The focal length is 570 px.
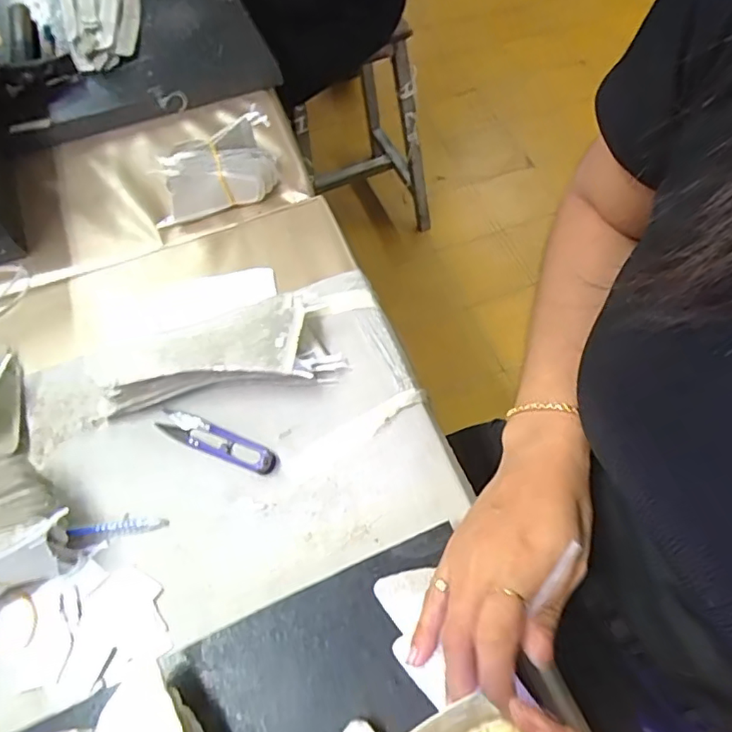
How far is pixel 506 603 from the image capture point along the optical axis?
257 mm

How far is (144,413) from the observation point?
444 mm

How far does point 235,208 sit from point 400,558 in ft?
1.25

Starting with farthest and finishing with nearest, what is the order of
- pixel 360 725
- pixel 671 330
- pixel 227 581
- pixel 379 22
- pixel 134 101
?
pixel 379 22, pixel 134 101, pixel 227 581, pixel 360 725, pixel 671 330

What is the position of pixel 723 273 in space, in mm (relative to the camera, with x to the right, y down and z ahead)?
(117, -30, 183)

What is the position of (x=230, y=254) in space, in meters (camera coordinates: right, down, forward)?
(-0.126, -0.103, 0.541)

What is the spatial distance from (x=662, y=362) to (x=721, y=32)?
4.65 inches

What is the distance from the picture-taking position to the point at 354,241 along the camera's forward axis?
144.4 centimetres

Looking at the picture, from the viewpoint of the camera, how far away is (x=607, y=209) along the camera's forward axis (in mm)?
366

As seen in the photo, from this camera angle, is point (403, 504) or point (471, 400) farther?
point (471, 400)

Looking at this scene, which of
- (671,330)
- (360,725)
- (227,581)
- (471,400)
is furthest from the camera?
(471,400)

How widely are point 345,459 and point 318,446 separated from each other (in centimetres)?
2.4

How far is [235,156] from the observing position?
0.55 meters

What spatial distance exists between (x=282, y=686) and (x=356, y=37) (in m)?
1.03

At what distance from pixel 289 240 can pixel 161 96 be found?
243mm

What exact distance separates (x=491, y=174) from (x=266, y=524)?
4.863 ft

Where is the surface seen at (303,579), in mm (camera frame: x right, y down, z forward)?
(-41, 142, 374)

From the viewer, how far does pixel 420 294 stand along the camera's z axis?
1.39 meters

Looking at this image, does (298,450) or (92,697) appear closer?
(92,697)

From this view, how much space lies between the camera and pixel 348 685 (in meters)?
0.32

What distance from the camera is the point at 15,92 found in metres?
0.64

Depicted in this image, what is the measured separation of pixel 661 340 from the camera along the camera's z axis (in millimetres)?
207

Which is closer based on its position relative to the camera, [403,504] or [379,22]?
[403,504]
